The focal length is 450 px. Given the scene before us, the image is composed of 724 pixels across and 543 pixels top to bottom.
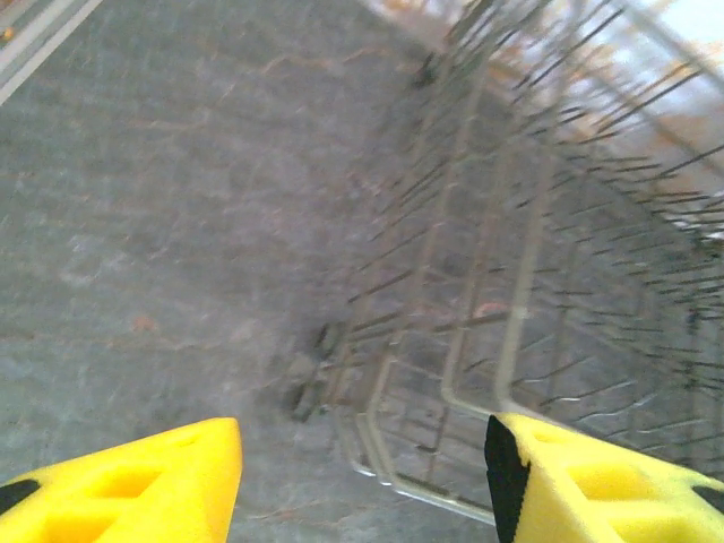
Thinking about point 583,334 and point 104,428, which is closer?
point 104,428

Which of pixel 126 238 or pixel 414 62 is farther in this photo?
pixel 414 62

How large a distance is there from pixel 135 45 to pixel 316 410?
357mm

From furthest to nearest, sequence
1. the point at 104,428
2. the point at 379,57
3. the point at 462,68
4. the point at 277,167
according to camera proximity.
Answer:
the point at 462,68
the point at 379,57
the point at 277,167
the point at 104,428

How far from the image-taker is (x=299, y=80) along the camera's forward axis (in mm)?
449

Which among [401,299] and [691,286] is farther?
[691,286]

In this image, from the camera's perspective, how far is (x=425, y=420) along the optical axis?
16.01 inches

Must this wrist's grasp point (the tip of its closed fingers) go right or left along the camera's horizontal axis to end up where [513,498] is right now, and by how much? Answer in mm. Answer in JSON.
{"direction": "right", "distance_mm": 26}

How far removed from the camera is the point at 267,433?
35.1 cm

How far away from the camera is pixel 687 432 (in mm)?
534

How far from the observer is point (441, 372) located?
425 mm

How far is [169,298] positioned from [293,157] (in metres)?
0.173

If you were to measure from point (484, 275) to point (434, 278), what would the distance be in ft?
0.204

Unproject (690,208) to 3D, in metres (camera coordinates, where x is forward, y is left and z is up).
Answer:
(0.604, -0.458, 0.088)

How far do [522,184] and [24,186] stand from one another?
0.494m

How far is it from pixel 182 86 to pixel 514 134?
383mm

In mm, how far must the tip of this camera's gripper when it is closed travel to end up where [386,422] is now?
318

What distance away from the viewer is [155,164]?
0.372 meters

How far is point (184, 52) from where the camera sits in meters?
0.409

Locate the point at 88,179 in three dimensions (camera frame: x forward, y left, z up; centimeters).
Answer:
(34.9, 21.2, 7.4)

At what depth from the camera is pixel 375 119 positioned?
0.473 metres

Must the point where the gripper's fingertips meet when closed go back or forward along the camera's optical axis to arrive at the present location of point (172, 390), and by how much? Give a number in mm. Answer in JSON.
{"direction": "forward", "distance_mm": 239}

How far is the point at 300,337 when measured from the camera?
1.250 ft

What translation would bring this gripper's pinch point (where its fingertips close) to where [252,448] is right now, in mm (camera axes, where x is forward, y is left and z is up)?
(250, 82, -102)

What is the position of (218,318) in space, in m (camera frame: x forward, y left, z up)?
(0.359, 0.111, -0.037)

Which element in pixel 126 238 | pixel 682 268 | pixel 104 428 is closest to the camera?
pixel 104 428

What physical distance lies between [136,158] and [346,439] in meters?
0.291
